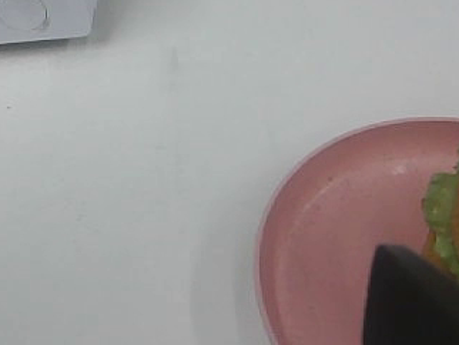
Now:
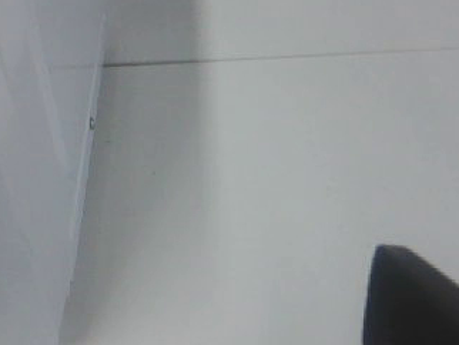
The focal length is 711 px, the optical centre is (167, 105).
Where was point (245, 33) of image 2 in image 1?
out of view
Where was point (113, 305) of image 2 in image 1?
[127, 24]
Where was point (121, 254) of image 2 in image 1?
out of view
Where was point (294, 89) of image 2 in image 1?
out of view
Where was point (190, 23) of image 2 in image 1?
out of view
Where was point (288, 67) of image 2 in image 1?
out of view
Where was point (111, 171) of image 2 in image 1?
out of view
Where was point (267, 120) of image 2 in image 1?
out of view
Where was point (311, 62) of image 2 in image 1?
out of view
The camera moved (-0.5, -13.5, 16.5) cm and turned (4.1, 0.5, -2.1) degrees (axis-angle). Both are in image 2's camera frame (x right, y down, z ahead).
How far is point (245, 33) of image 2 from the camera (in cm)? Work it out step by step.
In image 1: out of view, so can't triangulate
Depth ≈ 56.0 cm
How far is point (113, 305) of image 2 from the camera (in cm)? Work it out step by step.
In image 1: (127, 24)
Lens distortion: small
With the camera's turn undone = (127, 24) rotated by (-4.1, -0.5, 2.1) degrees = (123, 74)
Parallax in y = 74 - 305 = -231 px
Pixels from centre = 74 - 105 = -31 px
Depth = (focal length * move down - pixels from centre * move ahead) / parallax = (711 * (-13.5) - (-31) * 16.5) / (-231) = (-9598.5 - (-511.5)) / (-231) = -9087 / (-231) = 39.3 cm
